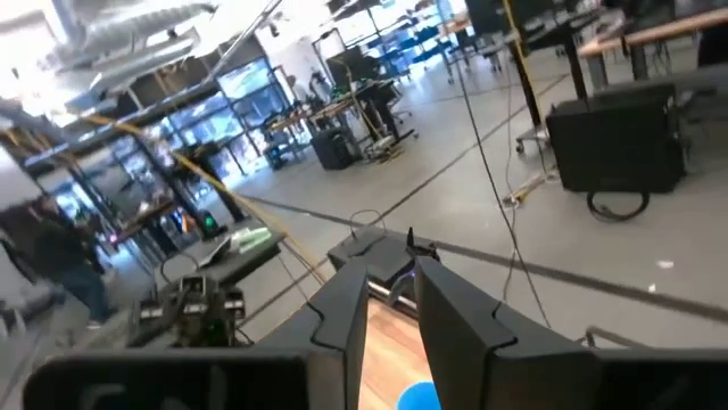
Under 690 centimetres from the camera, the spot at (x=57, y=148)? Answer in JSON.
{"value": true}
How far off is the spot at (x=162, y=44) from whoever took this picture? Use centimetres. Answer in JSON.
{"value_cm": 453.0}
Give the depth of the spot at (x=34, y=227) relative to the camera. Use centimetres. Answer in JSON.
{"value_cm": 356.1}
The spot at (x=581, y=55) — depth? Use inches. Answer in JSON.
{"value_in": 91.2}
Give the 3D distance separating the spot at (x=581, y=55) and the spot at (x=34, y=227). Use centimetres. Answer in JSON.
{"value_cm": 490.8}
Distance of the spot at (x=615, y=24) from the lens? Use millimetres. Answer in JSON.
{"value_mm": 2381}
